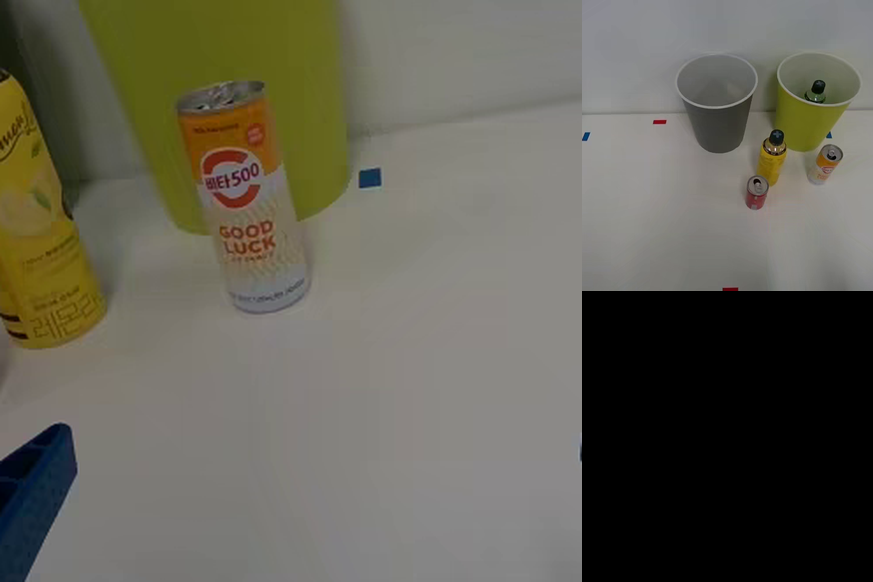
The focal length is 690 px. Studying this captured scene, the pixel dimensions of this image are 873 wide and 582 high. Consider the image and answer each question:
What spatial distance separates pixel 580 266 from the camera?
40.6 centimetres

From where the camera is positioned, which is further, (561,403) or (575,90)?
(575,90)

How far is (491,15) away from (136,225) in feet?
1.207

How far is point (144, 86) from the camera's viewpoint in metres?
0.478

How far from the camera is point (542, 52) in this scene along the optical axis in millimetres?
615

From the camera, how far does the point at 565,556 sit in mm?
255

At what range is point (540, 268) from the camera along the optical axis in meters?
0.413

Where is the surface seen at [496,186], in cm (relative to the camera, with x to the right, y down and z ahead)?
(15.8, -8.0, 51.6)

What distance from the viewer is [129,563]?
0.296m

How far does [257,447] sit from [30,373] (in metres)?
0.171

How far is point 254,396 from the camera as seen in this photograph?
368 mm

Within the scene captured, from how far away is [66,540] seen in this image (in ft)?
1.027

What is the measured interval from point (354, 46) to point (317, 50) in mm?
149

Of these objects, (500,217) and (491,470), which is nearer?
(491,470)

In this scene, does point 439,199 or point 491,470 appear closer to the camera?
point 491,470

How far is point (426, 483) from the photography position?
29.7 cm

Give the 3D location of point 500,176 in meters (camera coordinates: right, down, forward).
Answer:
(0.165, -0.090, 0.530)

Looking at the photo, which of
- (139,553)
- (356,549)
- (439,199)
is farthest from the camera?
(439,199)

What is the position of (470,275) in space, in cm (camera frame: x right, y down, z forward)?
(11.1, -1.0, 42.3)

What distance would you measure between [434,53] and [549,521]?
470mm

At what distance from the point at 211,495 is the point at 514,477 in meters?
0.132

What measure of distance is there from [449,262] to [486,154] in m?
0.176

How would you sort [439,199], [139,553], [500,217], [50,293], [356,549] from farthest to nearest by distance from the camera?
1. [439,199]
2. [500,217]
3. [50,293]
4. [139,553]
5. [356,549]
